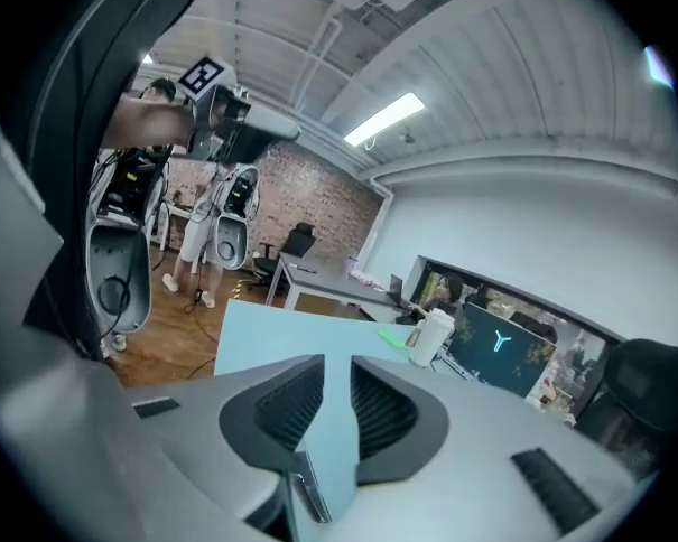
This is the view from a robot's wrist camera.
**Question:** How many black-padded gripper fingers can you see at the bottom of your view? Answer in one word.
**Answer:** Two

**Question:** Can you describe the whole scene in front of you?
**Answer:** I'm in an indoor workspace with a wooden floor, a brick wall and a white wall under a pale ceiling. My gripper points towards a light blue table, with desks, office chairs and a few people beyond it. Grey and black robotic equipment with cables is on the left.

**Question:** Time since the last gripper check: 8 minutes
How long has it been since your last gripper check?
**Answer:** It has been 8 minutes since my last gripper check.

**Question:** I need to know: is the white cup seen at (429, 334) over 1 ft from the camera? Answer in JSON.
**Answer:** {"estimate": true}

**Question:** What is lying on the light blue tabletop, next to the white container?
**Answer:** A bright green item

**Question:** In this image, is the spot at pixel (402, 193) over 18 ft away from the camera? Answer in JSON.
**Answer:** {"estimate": false}

